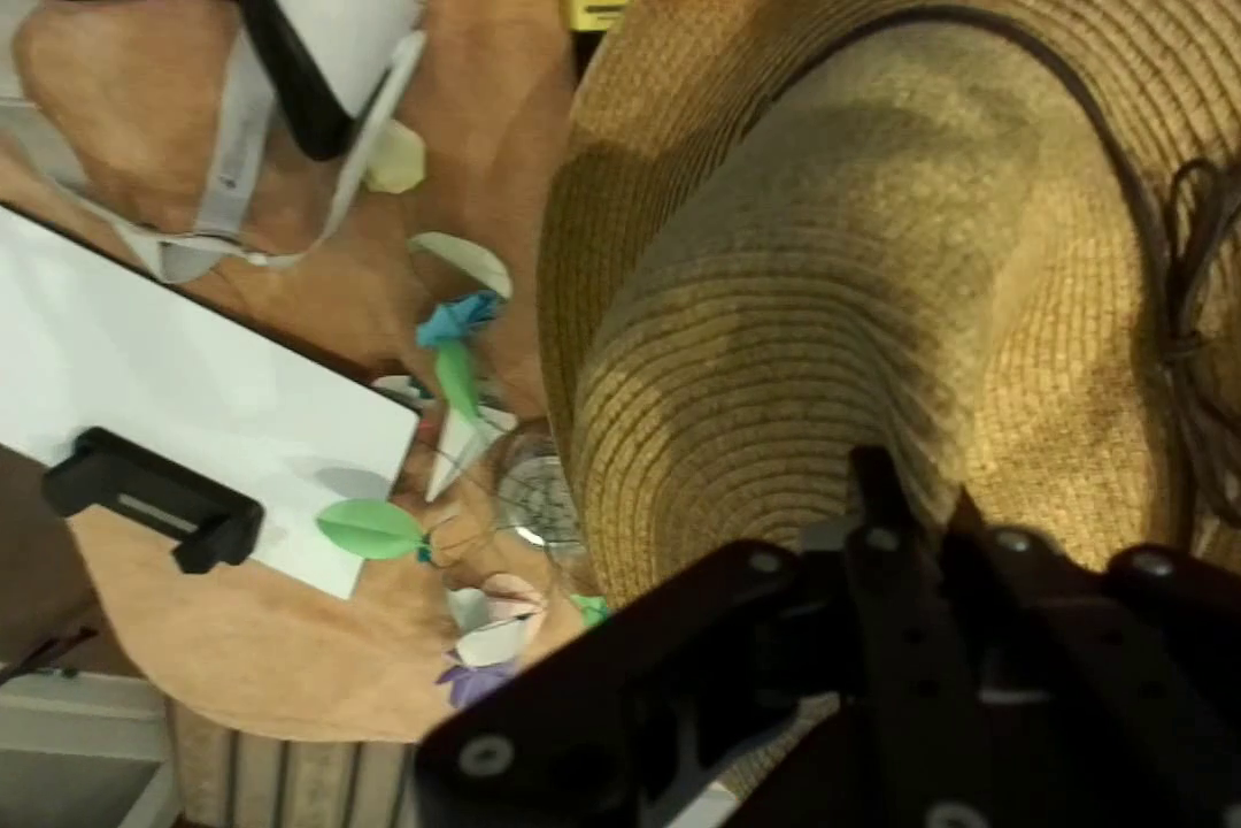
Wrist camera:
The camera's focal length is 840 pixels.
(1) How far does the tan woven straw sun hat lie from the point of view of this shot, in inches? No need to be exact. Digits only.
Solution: 6
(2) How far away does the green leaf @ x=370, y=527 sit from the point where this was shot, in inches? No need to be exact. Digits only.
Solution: 21
